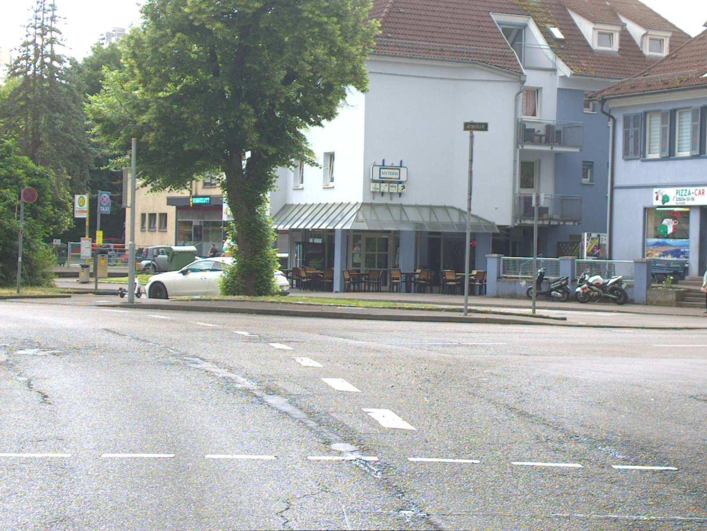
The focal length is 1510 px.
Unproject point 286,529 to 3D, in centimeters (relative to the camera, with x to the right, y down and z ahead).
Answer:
(-35, 137, 793)

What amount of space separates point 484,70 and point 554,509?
5014 centimetres

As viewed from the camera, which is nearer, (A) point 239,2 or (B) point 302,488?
(B) point 302,488

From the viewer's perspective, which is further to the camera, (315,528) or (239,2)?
(239,2)

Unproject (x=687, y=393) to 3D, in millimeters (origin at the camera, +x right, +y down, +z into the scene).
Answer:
(3729, 1414, 16935)

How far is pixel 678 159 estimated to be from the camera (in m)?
52.1

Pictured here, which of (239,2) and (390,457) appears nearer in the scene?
(390,457)

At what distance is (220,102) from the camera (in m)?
37.2

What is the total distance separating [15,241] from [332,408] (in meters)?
31.2

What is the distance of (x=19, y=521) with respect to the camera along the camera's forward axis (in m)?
7.97

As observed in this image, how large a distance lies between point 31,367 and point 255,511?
983cm

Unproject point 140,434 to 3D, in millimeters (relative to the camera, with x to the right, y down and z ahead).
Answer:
(-1627, 1276, 11538)

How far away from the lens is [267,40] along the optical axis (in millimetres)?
35795

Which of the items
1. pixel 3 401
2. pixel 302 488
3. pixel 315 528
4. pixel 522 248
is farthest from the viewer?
pixel 522 248

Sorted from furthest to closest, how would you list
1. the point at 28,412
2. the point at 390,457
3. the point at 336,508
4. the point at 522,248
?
1. the point at 522,248
2. the point at 28,412
3. the point at 390,457
4. the point at 336,508

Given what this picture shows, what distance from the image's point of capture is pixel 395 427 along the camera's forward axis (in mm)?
12399

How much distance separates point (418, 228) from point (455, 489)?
4794cm

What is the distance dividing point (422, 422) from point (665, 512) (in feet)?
13.9

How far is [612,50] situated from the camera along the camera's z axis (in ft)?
204

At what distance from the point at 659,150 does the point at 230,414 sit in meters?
42.3

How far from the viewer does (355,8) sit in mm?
34157

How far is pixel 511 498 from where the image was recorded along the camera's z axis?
9.16 m

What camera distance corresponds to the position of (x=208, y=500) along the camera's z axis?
881cm
